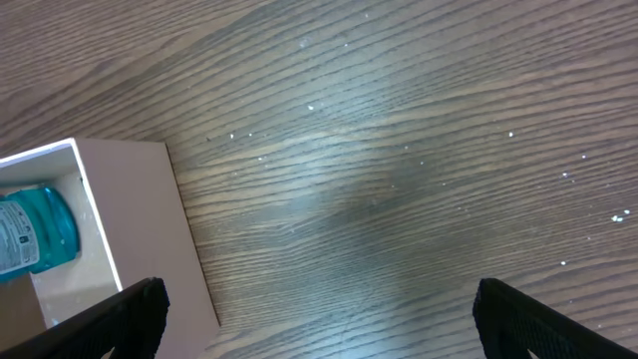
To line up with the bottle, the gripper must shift left.
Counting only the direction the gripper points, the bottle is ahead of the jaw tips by 0.163 m.
